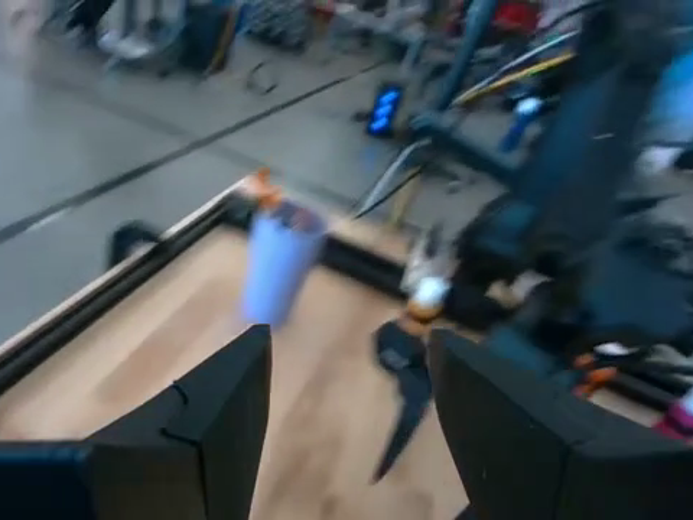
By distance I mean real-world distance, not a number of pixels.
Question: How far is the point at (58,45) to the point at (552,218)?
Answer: Roughly 456 cm in a straight line.

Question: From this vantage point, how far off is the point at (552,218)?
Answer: About 39 cm from the camera.

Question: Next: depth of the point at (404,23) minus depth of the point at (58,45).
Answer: 154 cm farther.

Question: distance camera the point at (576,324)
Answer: Its depth is about 31 cm.

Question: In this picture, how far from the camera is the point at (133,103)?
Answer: The depth is 324 cm.

